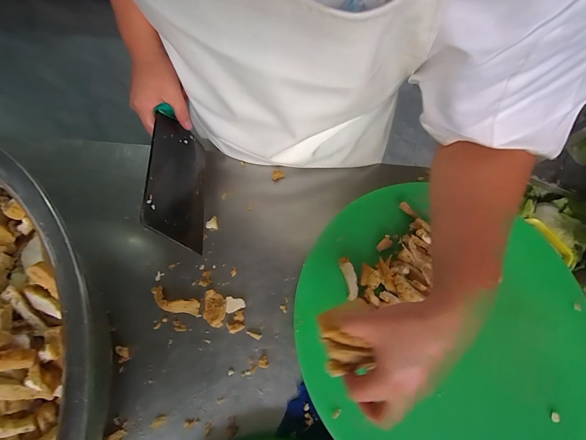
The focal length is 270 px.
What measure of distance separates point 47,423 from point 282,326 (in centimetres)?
27.2

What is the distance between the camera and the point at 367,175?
0.493m

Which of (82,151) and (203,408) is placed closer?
(203,408)

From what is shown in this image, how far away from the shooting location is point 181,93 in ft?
1.188

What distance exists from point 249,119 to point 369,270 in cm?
25.5

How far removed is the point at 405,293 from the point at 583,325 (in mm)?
271

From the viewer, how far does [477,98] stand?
0.206 m

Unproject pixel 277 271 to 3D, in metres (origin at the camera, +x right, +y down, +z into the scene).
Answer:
(-0.024, 0.081, 0.433)

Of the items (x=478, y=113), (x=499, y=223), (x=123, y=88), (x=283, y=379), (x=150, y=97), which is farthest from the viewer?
(x=123, y=88)

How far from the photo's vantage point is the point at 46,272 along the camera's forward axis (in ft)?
0.903

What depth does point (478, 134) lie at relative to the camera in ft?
0.789

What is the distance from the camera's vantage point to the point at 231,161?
1.605ft

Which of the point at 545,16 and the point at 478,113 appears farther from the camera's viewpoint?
the point at 478,113

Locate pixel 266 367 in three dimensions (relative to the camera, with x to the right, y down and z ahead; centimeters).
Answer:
(-3.6, 20.5, 38.0)

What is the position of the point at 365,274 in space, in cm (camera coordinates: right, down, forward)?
(10.1, 7.7, 38.1)

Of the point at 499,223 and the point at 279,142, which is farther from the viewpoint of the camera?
the point at 279,142

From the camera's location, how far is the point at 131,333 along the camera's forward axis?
0.402 metres

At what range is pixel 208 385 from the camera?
374 millimetres

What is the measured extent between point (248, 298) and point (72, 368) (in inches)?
8.76

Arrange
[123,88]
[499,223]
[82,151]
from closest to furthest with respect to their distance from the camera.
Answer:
[499,223] < [82,151] < [123,88]

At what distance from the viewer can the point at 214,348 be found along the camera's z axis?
1.284 ft

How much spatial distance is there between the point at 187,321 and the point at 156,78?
1.094 feet

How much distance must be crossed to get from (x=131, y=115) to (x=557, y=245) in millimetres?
2301
